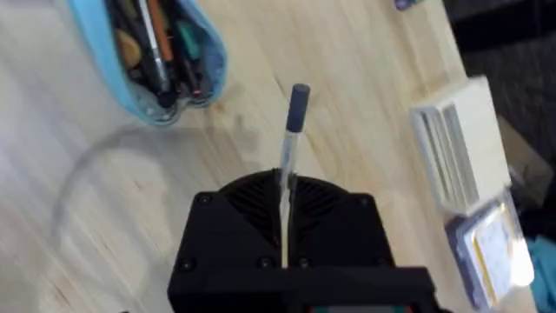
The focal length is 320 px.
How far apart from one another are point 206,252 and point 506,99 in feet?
7.578

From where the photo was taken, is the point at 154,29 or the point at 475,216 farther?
the point at 475,216

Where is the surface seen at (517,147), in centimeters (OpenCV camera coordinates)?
(127.6, -2.4, 172.0)

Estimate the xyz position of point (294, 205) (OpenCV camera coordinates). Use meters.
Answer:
(0.007, 0.027, 0.160)

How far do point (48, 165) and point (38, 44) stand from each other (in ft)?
0.399

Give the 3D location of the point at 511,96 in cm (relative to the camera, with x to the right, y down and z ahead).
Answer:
(140.5, -34.2, 194.4)

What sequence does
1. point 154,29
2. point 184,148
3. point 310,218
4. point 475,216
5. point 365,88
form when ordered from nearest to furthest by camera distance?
point 310,218 → point 154,29 → point 184,148 → point 365,88 → point 475,216

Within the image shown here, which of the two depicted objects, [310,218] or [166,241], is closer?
[310,218]

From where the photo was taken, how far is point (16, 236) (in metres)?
0.323

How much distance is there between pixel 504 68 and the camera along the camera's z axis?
6.239ft

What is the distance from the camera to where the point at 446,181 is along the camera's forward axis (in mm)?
524

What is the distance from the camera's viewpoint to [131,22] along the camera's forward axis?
1.048 ft

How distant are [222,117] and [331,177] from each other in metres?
0.177

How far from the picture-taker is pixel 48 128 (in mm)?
325

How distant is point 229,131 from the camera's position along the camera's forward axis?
39.7cm

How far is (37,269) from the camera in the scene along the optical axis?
0.333 meters

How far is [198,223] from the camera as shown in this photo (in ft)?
0.458

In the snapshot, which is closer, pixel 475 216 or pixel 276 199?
pixel 276 199

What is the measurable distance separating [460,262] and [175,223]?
0.496 meters

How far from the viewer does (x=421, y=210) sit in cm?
53.1

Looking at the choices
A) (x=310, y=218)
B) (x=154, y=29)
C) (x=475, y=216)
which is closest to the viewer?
(x=310, y=218)

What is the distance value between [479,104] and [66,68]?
549 millimetres

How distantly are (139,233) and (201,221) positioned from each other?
10.56 inches
